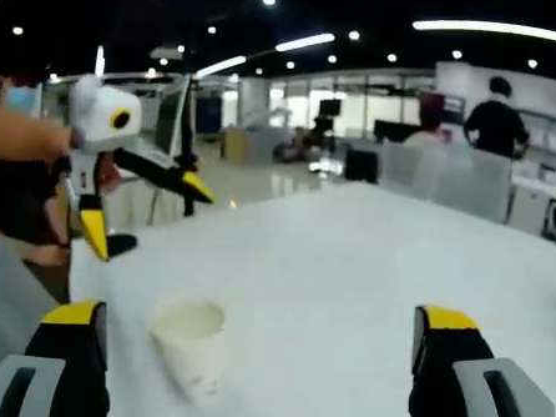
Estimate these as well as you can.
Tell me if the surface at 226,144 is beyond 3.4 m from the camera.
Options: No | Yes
Yes
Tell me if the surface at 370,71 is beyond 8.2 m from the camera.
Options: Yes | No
No
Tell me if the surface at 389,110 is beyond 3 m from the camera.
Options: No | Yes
Yes
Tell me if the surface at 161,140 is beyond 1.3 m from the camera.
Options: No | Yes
No
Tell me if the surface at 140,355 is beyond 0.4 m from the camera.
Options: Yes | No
No
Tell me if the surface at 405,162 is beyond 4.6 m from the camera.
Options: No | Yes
No
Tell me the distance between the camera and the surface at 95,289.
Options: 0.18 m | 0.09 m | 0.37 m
0.37 m
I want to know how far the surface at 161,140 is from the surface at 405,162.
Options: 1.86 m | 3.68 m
1.86 m
